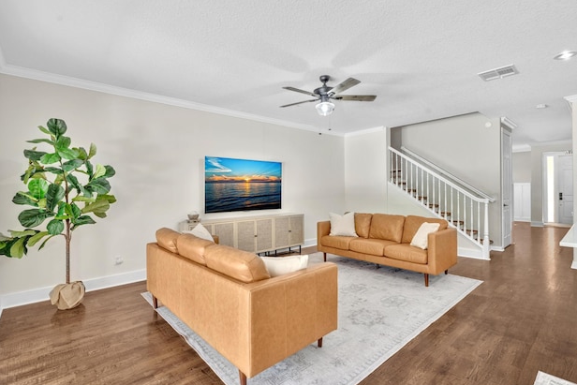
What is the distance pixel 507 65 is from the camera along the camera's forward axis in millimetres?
3302

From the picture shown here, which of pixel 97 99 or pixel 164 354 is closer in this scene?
pixel 164 354

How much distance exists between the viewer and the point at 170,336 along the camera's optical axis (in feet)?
8.34

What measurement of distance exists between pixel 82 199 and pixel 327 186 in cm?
505

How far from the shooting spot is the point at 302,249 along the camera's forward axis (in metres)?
6.05

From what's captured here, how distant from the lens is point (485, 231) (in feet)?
17.2

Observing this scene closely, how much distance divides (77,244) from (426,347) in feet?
13.4

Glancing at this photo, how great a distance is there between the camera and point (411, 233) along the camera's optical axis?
4.42 m

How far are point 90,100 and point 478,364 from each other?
4992 millimetres

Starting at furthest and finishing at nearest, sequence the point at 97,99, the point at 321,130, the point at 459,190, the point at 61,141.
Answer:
1. the point at 321,130
2. the point at 459,190
3. the point at 97,99
4. the point at 61,141

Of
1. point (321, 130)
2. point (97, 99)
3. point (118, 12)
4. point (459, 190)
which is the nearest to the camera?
point (118, 12)

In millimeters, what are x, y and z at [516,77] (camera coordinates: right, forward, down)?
(2900, 3666, -1467)

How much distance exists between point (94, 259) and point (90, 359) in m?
1.88

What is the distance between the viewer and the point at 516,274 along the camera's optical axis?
427 centimetres

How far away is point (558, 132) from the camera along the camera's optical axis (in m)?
7.42

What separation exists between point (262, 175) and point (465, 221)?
4.24 m

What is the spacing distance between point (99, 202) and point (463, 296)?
4385 mm

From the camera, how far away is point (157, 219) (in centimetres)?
428

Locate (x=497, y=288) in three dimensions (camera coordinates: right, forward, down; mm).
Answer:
(2678, 3704, 1236)

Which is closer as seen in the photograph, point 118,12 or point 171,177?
point 118,12

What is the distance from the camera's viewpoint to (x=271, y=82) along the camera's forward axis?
3.84 metres

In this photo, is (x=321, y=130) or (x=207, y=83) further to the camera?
(x=321, y=130)

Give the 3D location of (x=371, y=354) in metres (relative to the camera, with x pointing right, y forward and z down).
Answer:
(0.65, 2.27, 1.28)
